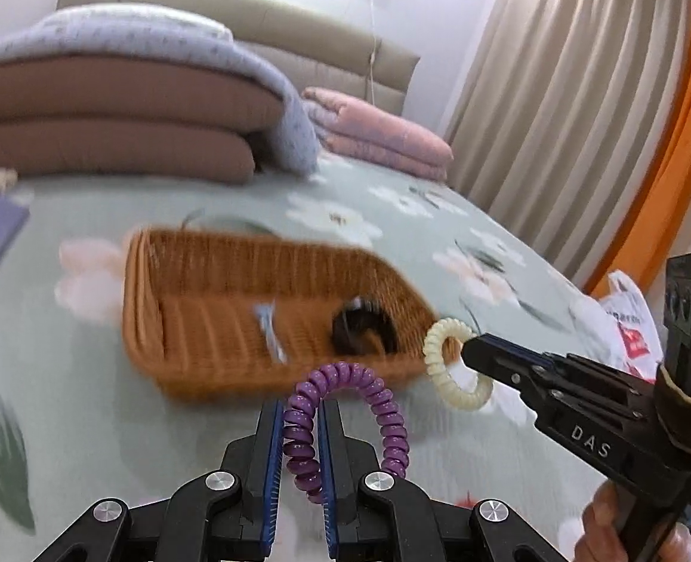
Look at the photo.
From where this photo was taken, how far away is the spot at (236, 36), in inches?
Approx. 52.4 in
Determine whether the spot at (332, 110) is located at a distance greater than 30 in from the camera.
Yes
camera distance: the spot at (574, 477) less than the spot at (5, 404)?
No
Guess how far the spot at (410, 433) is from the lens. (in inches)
Approx. 11.8 in
